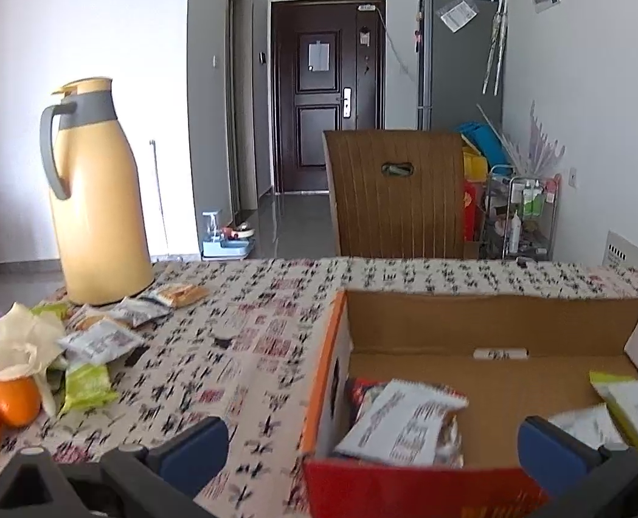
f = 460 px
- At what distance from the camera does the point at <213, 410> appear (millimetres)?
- about 369mm
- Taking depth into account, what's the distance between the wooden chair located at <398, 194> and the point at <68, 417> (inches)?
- about 39.4in
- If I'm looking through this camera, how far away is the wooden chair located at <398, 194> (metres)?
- about 1.197m
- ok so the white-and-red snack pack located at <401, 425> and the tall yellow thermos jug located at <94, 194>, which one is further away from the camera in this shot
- the tall yellow thermos jug
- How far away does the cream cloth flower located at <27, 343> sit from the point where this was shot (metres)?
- about 0.378m
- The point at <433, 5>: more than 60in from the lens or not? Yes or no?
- yes
